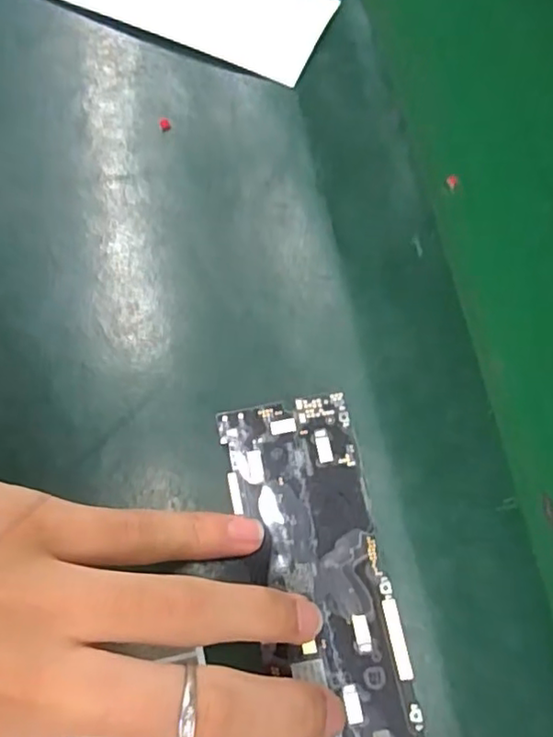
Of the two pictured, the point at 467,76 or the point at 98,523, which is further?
the point at 467,76

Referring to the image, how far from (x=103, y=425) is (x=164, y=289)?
5.8 centimetres

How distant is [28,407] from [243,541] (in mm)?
89

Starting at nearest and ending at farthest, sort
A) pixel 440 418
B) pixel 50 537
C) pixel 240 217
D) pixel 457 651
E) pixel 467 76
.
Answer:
pixel 50 537 < pixel 457 651 < pixel 440 418 < pixel 240 217 < pixel 467 76

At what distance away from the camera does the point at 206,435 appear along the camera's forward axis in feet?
0.688

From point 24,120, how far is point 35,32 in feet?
0.151

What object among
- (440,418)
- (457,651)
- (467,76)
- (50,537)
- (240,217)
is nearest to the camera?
(50,537)

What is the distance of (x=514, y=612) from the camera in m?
0.196

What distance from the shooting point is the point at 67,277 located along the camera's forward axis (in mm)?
228

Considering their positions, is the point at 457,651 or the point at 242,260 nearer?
the point at 457,651

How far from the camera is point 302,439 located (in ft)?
0.687

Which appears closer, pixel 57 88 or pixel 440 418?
pixel 440 418

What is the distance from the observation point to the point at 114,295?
0.749 feet

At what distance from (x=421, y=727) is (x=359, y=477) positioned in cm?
7.8

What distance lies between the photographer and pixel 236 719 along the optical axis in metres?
0.143

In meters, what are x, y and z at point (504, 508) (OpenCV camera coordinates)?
(0.075, 0.048, 0.206)

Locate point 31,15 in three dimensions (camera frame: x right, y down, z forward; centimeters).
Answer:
(-10.6, -14.9, 26.9)

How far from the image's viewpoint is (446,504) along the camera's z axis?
0.677ft

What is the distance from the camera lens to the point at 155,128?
9.99 inches

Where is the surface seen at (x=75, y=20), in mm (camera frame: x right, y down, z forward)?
(-86, -146, 270)

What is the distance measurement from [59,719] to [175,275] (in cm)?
15.6

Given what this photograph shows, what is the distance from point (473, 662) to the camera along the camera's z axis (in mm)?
190

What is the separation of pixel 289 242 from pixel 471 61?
0.132 meters
